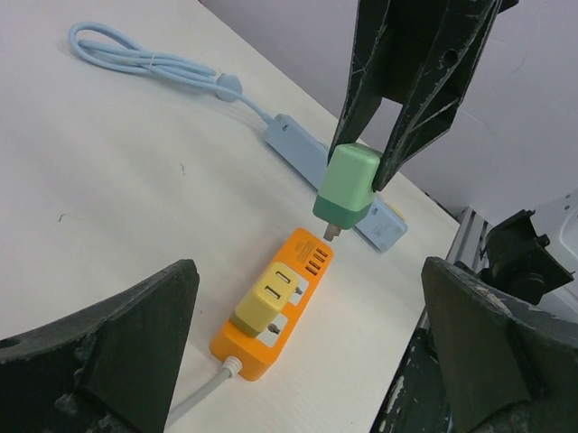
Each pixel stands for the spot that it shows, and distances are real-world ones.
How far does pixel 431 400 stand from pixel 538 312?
1.103 feet

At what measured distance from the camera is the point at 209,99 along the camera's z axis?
1.803ft

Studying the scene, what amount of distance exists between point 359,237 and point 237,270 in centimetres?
18.9

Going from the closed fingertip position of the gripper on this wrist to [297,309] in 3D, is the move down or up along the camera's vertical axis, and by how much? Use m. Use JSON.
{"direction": "down", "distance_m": 0.061}

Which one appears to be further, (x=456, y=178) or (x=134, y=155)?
(x=456, y=178)

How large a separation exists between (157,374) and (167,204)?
0.966 ft

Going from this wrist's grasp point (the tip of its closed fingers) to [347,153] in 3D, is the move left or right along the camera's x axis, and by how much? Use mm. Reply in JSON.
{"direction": "right", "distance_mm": 25}

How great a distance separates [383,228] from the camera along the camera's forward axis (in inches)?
19.01

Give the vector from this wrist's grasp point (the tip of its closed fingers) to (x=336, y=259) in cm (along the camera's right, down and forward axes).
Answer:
(4.8, 3.1, 30.3)

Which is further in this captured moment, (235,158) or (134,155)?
(235,158)

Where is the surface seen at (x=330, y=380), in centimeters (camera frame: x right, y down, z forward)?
(3.8, 14.4, 34.1)

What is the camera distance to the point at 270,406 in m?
0.301

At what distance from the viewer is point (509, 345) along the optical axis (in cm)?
8.0

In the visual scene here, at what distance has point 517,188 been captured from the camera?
679 mm

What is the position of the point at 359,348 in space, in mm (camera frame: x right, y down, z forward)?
(70, 130, 379)

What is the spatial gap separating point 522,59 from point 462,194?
0.253 m

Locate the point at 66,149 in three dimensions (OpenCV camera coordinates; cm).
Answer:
(-20.7, -6.3, 37.8)

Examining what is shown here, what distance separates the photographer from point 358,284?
440 millimetres

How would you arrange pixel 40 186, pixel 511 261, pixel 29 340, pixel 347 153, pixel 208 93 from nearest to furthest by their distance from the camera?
pixel 29 340, pixel 347 153, pixel 40 186, pixel 511 261, pixel 208 93

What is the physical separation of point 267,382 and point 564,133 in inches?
24.33

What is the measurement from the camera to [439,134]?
256mm

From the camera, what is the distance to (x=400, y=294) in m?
0.463

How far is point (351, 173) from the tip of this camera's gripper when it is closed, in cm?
8.7

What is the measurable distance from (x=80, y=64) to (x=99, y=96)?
0.189ft

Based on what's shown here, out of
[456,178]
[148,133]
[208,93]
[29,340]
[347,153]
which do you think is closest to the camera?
[29,340]

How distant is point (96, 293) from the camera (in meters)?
0.300
